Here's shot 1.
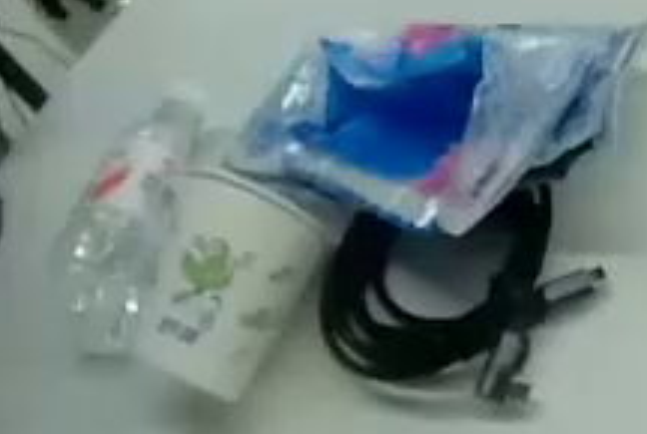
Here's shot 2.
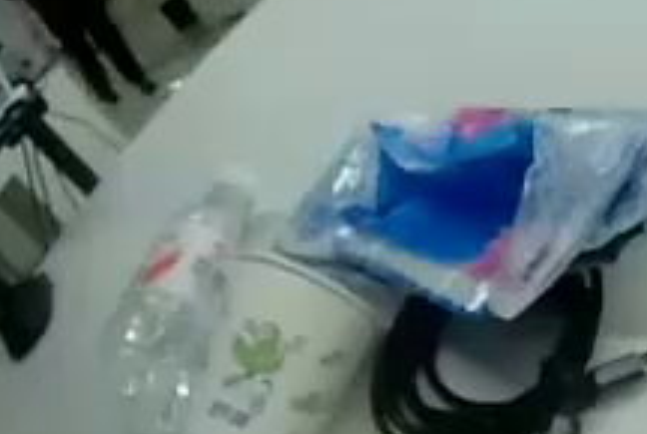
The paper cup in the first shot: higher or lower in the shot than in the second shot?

higher

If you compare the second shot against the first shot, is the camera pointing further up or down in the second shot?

up

